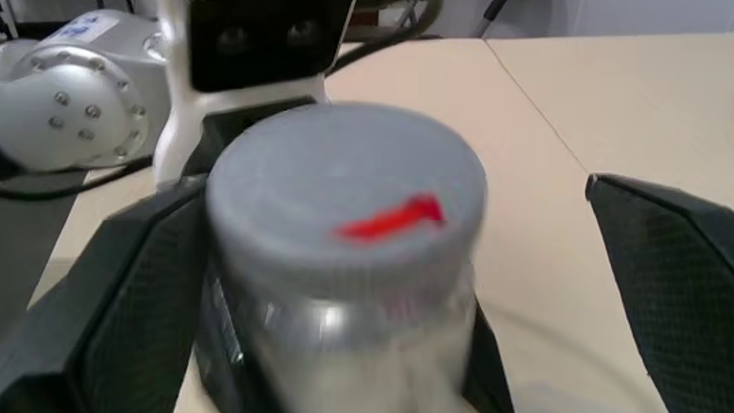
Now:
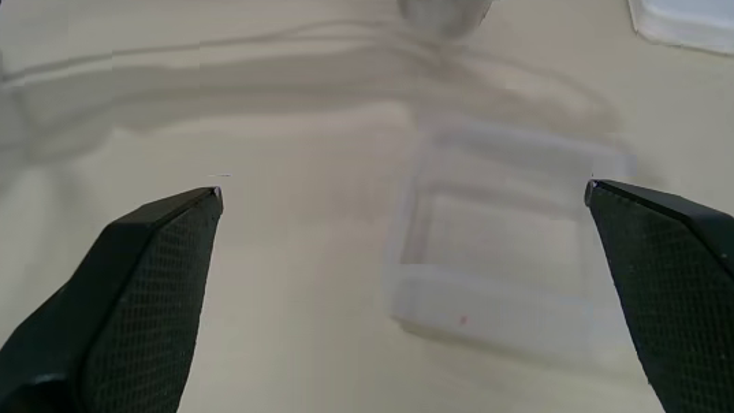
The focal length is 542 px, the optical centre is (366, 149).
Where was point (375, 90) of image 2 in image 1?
hidden
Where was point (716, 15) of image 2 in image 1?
out of view
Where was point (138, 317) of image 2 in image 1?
on the gripper
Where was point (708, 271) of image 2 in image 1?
on the gripper
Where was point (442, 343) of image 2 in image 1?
out of view
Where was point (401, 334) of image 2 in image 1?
out of view
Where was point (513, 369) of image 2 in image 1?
out of view
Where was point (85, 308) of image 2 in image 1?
on the gripper
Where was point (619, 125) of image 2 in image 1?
out of view
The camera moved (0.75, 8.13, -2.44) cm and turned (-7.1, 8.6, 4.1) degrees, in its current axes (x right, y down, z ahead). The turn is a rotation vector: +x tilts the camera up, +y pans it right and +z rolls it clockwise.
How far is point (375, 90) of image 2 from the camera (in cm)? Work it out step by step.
In image 1: hidden, so can't triangulate
Depth by eye ≈ 36.9 cm
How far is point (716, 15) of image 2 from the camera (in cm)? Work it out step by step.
In image 1: out of view, so can't triangulate
Depth by eye ≈ 44.9 cm
